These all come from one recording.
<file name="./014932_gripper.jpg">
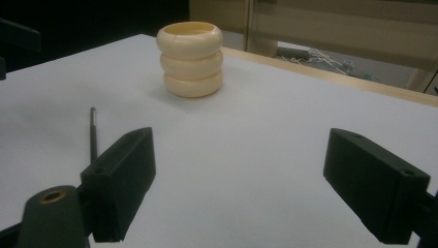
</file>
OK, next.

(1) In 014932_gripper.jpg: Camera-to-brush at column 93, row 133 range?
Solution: 29.1 centimetres
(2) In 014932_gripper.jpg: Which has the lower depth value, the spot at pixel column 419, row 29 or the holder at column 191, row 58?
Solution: the holder at column 191, row 58
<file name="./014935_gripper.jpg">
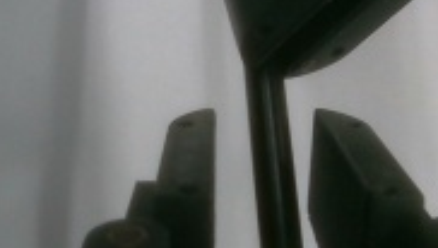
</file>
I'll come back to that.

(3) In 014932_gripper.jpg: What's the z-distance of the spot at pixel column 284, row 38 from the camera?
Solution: 157.8 centimetres
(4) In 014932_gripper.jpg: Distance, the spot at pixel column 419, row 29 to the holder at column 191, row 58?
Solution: 142.8 centimetres
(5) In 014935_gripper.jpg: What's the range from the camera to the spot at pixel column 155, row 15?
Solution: 15.5 centimetres
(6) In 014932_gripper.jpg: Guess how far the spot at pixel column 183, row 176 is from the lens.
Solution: 24.1 centimetres
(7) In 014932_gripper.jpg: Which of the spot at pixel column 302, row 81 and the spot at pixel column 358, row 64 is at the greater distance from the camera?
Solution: the spot at pixel column 358, row 64
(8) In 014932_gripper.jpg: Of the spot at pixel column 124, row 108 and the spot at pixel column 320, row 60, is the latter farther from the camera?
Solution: yep
